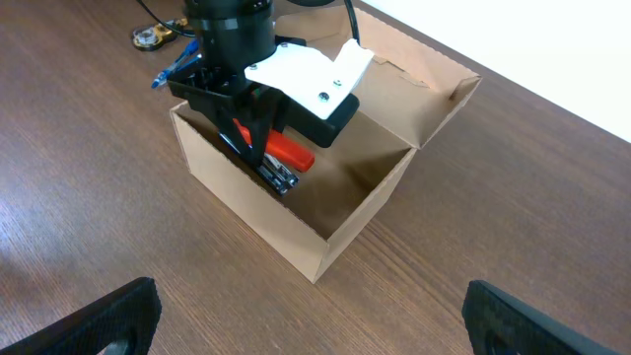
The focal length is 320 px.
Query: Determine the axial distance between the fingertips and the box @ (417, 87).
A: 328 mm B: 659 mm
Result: A: 328 mm
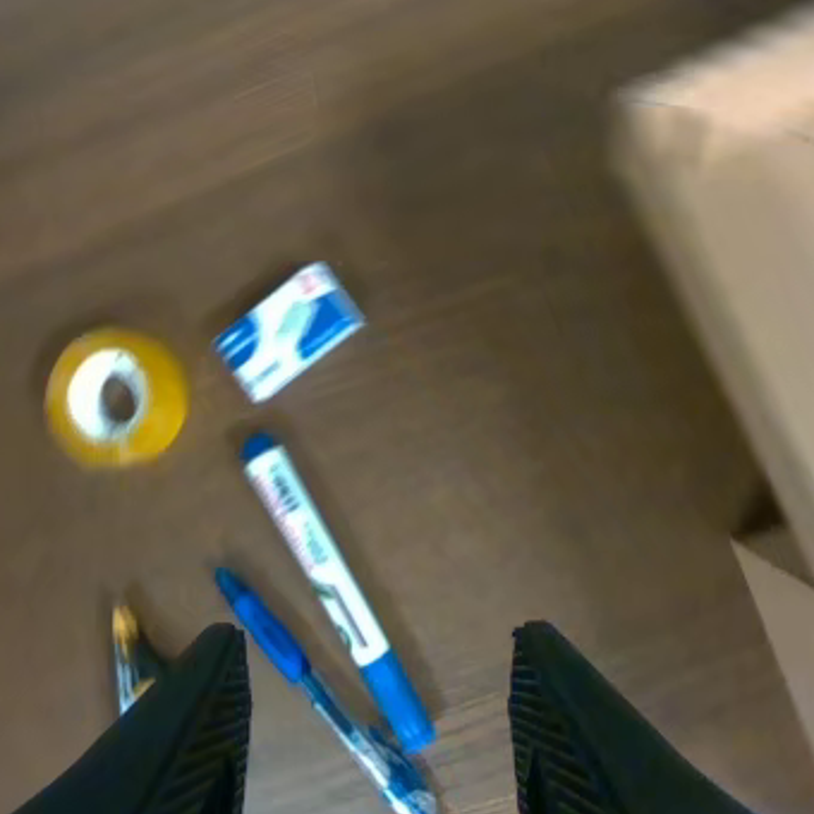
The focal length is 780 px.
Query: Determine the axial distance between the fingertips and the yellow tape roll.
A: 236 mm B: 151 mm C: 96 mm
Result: A: 236 mm
